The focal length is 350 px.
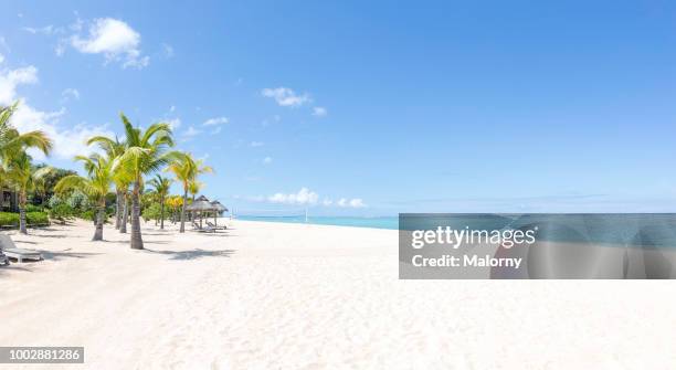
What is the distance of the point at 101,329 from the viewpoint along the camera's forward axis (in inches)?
205

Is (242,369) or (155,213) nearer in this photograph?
(242,369)

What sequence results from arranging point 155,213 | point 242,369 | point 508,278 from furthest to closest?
point 155,213
point 508,278
point 242,369

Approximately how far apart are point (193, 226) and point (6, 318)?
2599cm

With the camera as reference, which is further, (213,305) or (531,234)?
(531,234)

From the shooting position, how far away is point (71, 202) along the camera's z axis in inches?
1249

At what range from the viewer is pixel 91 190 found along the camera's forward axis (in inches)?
736

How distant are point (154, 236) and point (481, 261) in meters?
18.4

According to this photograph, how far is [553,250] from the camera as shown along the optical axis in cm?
1106

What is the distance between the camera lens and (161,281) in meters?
8.62

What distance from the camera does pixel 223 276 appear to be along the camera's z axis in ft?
30.6

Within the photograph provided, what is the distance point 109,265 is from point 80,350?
6776 mm

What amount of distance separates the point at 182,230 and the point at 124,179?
11292 mm

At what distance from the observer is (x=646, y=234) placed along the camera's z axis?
79.7 feet

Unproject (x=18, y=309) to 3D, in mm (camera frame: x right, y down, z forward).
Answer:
(-5374, 2098, 5930)

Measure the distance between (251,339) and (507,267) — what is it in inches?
316

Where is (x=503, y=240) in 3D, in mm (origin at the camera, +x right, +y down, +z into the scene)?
(5312, 1777, 11352)

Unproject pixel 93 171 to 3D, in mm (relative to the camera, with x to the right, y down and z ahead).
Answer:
(-13142, -712, 18953)

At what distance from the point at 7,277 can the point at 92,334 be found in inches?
193

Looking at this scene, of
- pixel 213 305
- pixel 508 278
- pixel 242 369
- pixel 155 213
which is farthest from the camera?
pixel 155 213

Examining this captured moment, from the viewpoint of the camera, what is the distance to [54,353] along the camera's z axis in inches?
174

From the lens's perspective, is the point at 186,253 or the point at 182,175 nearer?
the point at 186,253

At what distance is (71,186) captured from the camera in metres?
18.1
